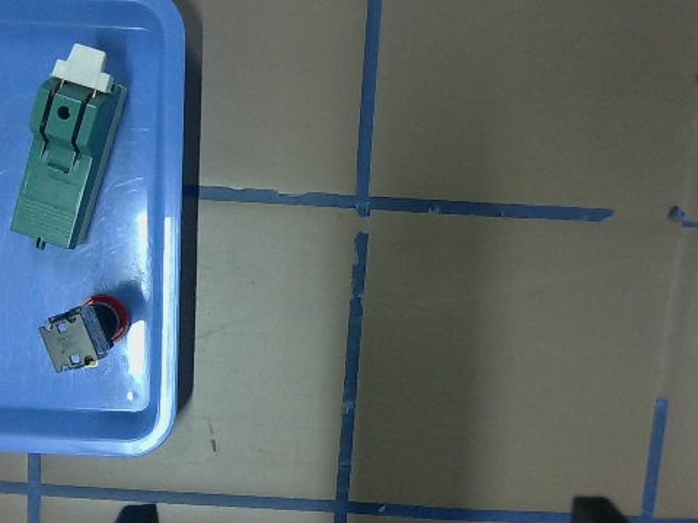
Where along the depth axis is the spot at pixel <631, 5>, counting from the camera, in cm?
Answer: 49.7 cm
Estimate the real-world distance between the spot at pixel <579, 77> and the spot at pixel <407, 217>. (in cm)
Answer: 15.8 cm
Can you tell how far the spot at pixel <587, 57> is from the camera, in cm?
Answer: 49.9 cm
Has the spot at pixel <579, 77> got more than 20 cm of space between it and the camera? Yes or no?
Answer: Yes
